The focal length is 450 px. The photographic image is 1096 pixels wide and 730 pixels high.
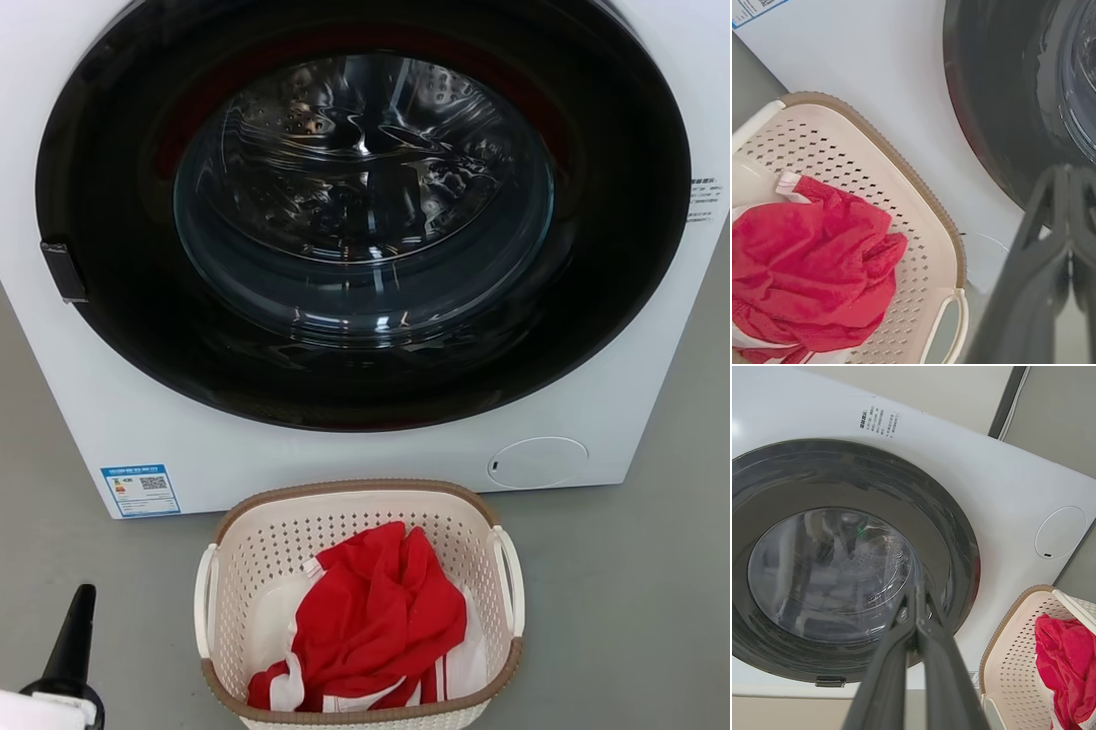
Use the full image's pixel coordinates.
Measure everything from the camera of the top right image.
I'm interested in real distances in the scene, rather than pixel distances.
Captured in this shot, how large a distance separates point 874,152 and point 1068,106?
215mm

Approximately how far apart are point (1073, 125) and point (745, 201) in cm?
35.3

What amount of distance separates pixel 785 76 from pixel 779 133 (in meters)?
0.091

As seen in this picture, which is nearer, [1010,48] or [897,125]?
[1010,48]

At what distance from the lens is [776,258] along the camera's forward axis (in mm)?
521

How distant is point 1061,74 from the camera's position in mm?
420

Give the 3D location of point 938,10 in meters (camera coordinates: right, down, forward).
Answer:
(0.020, -0.161, 0.431)

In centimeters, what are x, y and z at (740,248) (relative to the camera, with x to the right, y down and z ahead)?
(-15.3, 6.0, 50.1)

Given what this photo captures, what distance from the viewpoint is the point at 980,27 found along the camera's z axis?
1.273ft

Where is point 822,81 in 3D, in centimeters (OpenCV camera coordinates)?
(-9.9, -11.5, 56.5)

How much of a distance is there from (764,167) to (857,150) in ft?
0.350

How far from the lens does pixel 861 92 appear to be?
551 millimetres

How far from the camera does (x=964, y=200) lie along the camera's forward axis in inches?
24.30

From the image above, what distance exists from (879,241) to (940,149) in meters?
0.125

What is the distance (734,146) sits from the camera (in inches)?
15.35

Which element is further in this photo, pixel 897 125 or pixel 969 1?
pixel 897 125

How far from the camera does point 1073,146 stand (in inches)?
17.97

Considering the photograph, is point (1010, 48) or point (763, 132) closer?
point (1010, 48)

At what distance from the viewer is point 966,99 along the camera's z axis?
0.443 metres

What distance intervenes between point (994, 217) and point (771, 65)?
12.62 inches

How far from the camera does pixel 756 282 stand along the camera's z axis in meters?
0.497
